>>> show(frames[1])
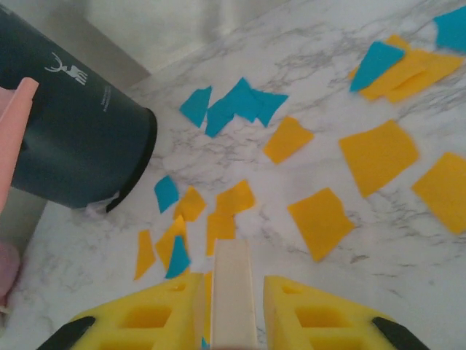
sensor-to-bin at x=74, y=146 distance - 396 millimetres
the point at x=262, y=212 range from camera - 300 millimetres
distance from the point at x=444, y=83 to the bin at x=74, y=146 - 433 millimetres
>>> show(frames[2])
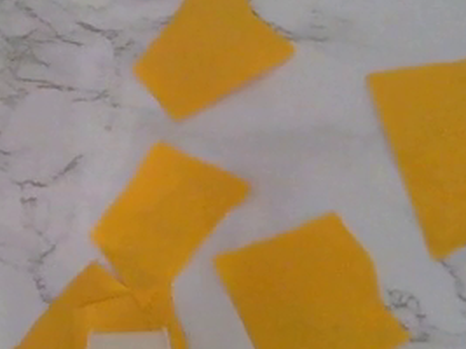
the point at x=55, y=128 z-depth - 267 millimetres
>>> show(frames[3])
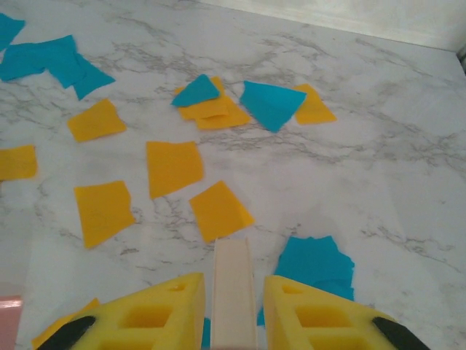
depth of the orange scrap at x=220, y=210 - 275 millimetres
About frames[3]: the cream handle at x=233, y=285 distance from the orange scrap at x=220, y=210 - 185 millimetres
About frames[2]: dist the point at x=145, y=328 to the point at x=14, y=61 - 128 millimetres
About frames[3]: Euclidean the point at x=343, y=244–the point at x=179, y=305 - 239 millimetres
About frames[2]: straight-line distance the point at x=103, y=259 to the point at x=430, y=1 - 147 millimetres
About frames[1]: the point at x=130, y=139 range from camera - 458 millimetres
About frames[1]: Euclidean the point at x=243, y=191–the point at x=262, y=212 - 41 millimetres
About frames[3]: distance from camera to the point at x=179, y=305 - 69 millimetres
